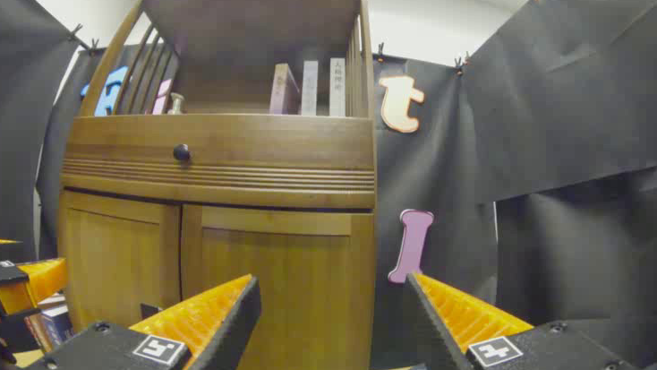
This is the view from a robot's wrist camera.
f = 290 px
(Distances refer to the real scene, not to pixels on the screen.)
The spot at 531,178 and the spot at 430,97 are 57.4 cm apart.
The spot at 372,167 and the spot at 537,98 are 66.2 cm apart.
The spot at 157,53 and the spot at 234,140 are 61.3 cm apart.
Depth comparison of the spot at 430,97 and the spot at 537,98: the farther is the spot at 430,97.
